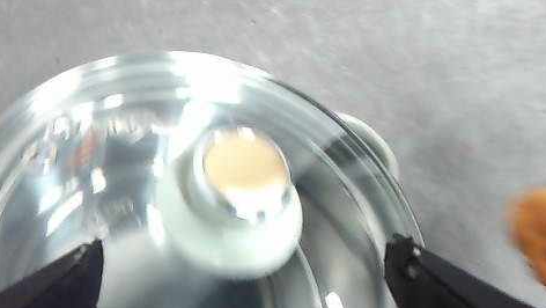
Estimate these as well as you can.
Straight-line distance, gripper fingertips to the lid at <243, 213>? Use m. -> Around 0.087 m
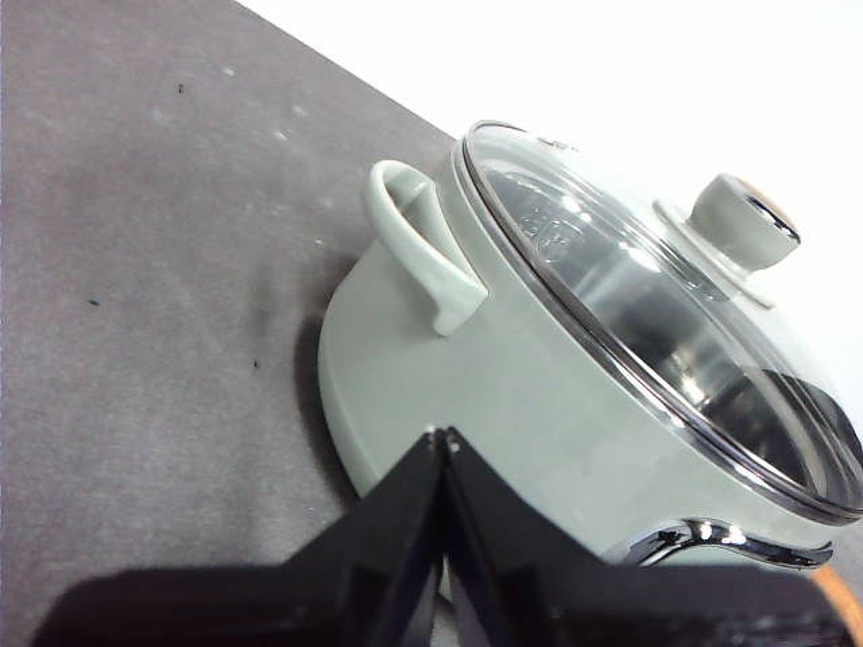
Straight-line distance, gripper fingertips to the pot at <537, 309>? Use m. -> Around 0.079 m
